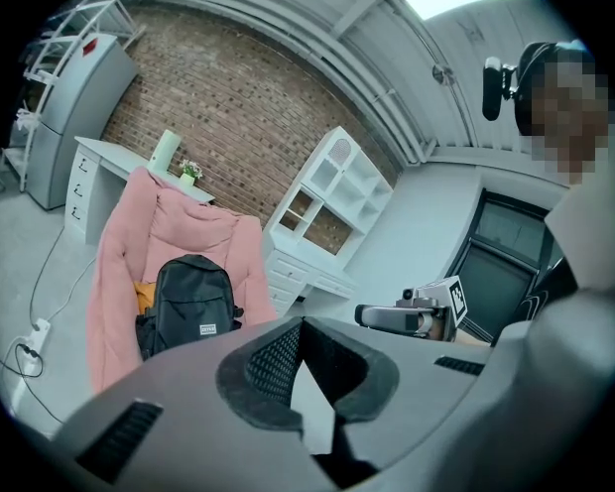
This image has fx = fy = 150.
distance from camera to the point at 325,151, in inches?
The z-distance from the camera to the point at 325,151 is 46.2 inches.

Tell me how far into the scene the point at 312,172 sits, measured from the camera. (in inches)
The camera sees the point at 312,172 at a depth of 47.6 inches.

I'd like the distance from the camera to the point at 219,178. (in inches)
Measured from the camera, the point at 219,178 is 47.7 inches away.

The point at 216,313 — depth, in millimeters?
The point at 216,313 lies at roughly 417 millimeters from the camera.

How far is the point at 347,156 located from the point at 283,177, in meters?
From the point at 347,156 to the point at 283,177 it is 0.667 meters.

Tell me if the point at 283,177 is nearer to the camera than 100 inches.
Yes

